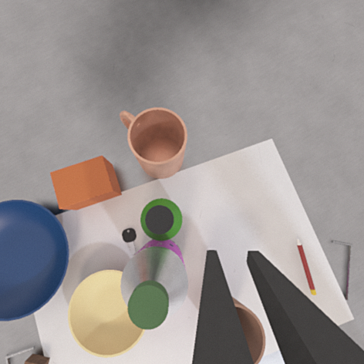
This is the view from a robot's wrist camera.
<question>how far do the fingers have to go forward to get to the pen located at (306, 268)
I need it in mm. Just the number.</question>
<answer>145</answer>
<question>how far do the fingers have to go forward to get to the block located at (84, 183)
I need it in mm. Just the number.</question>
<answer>153</answer>
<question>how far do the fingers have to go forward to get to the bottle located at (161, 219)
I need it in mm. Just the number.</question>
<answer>70</answer>
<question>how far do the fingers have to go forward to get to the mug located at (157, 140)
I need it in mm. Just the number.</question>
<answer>241</answer>
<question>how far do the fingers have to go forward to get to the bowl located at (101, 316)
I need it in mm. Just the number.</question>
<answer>107</answer>
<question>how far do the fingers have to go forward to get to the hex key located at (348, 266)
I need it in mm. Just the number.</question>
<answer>151</answer>
